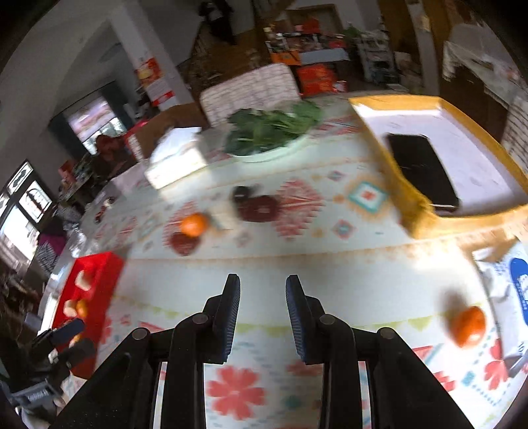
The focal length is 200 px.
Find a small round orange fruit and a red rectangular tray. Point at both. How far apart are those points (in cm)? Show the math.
Small round orange fruit: at (195, 224), depth ≈ 24.9 cm
Red rectangular tray: at (103, 267), depth ≈ 25.9 cm
Offset across the image ≈ 19.2 cm
Depth offset = 25.9 − 24.9 = 1.0 cm
Distance = √(offset across the image² + depth offset²) = √(19.2² + 1.0²) = 19.2 cm
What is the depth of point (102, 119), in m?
3.829
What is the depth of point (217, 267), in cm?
22.5
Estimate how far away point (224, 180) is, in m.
0.343
